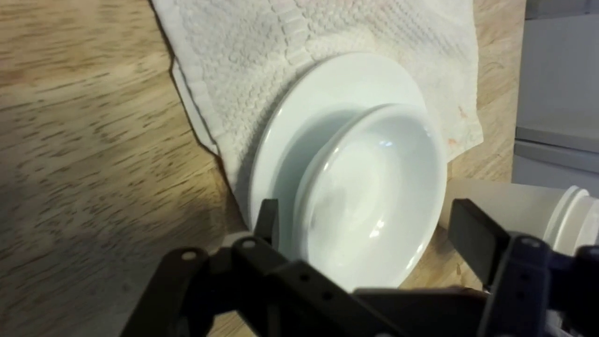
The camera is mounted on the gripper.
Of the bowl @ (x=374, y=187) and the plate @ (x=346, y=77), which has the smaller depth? The plate
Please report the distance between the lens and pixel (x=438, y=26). Approximately 0.274 m
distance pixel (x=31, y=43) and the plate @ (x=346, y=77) Approximately 0.150 m
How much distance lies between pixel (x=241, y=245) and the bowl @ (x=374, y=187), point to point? Approximately 0.164 m
